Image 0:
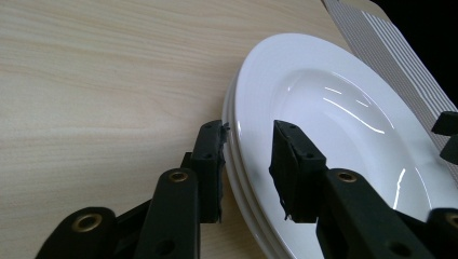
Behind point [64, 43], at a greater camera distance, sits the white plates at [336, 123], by 0.06 m.
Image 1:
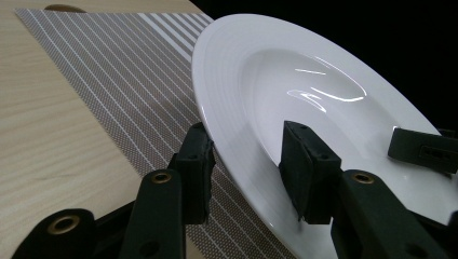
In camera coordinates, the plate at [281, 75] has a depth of 0.19 m.
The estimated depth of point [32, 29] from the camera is 0.25 m.
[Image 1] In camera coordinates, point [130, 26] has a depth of 0.33 m.
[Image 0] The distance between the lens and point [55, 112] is 0.13 m.
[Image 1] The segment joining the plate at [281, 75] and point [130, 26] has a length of 0.25 m.
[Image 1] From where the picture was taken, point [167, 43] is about 0.34 m away.
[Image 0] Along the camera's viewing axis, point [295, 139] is 0.09 m out.
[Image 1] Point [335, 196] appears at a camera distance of 0.07 m.
